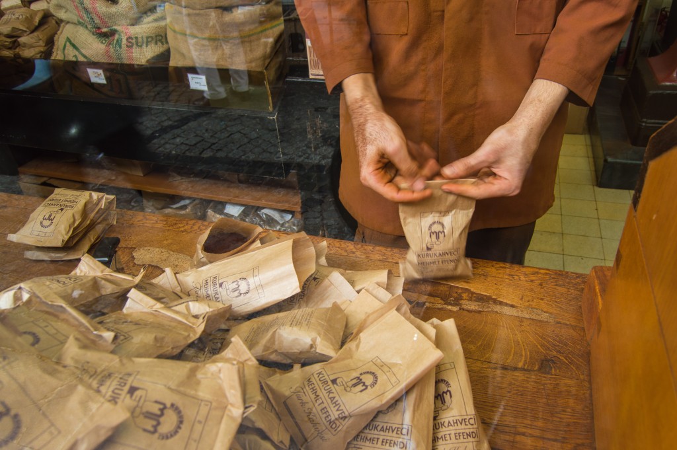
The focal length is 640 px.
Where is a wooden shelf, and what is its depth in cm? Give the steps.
Position in the image: (169, 183)
Edges: (21, 166), (299, 199)
Size in the image = √((299 - 21)² + (199 - 166)²) = 280 px
True size ≈ 62.8 cm
Depth = focal length · true size / size in the image = 640 · 62.8 / 280 = 143.5 cm
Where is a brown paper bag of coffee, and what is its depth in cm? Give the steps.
Position in the image: (254, 275)
Edges: (184, 292), (314, 258)
Size in the image = √((314 - 184)² + (292 - 258)²) = 134 px
True size ≈ 17.5 cm
Depth = focal length · true size / size in the image = 640 · 17.5 / 134 = 83.6 cm
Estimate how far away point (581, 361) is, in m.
0.823
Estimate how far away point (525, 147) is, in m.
0.889
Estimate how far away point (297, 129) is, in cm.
131.6
